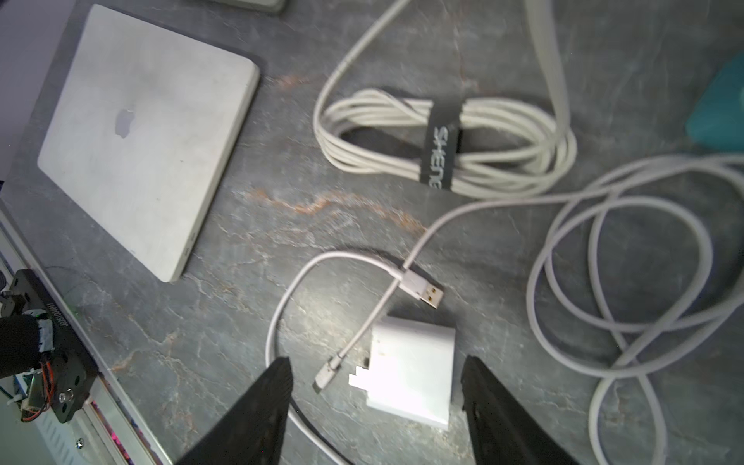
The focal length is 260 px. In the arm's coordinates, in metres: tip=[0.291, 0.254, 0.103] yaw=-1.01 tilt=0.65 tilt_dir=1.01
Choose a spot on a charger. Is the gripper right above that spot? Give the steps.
Charger: pixel (407, 378)
Where the gripper would land: (408, 329)
Error right in the image ≈ 0.000 m
Error up in the image ≈ -0.026 m
Image right, in the arm's axes = (cos(yaw), sin(yaw)) = (cos(-1.01), sin(-1.01)) = (0.532, -0.847)
Image up, in the arm's axes = (-sin(yaw), cos(yaw)) = (0.847, 0.532)
Move = error right · image right + error up · image up = 0.000 · (0.532, -0.847) + (-0.026) · (0.847, 0.532) = (-0.022, -0.014) m
Target = tip + move = (0.291, 0.254) + (-0.022, -0.014) = (0.269, 0.240) m
Distance to move = √((-0.022)² + (-0.014)²) = 0.026 m
Lined up (within 0.02 m)? 0.026 ≥ 0.02, so no
